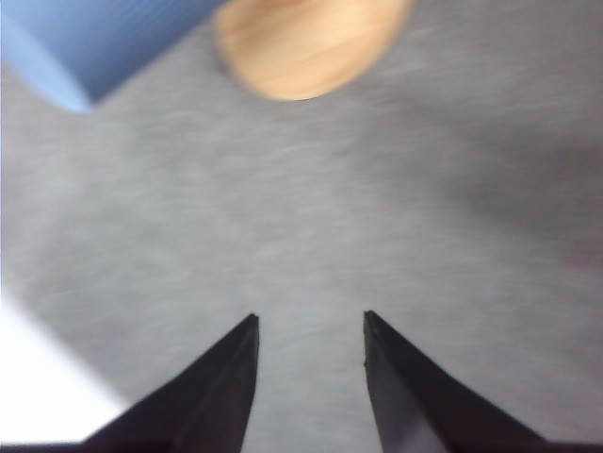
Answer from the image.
### How much farther into the scene does the spot at column 577, row 53 lie than the spot at column 386, row 435? Report lengths in mm. A rough figure will do.
Approximately 144 mm.

